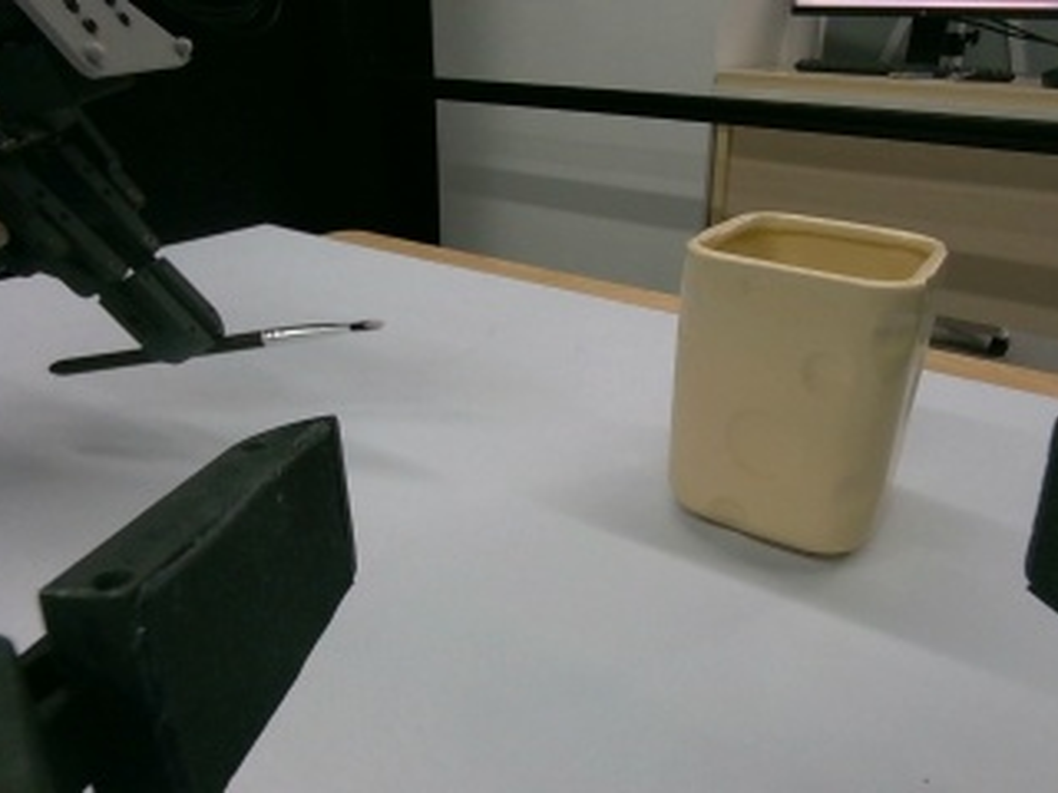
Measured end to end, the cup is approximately 13 centimetres.
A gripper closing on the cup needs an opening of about 8 centimetres.
